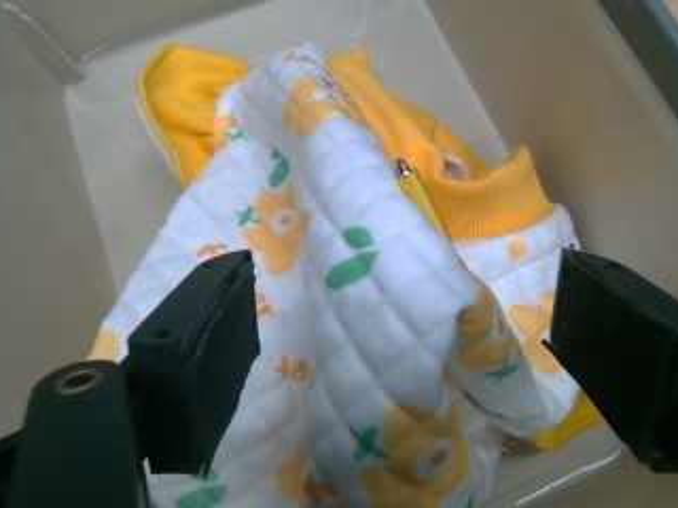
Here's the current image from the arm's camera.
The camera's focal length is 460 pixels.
Q1. With the bunched baby garment at (365,286) as zero, what's the depth of the spot at pixel (651,214)? Report lengths in cm.
A1. 4.4 cm

Q2. How far is the spot at pixel (503,153) beyond the spot at pixel (164,128) as seen from the camera? Report lengths in cm.
A2. 2.9 cm

Q3. Does the spot at pixel (361,339) lie farther from the camera than the spot at pixel (507,104)? Yes or no?
A3. no

Q4. What is the distance between the bunched baby garment at (365,286) and the spot at pixel (503,153), measured point to point? Report lengths in cm.
A4. 13.6 cm

Q5. Tell me if the spot at pixel (318,240) is nearer to the camera than 4 cm. Yes or no?
A5. no

Q6. How far does the camera sit from the spot at pixel (539,365)? Report lengths in cm.
A6. 13.6 cm

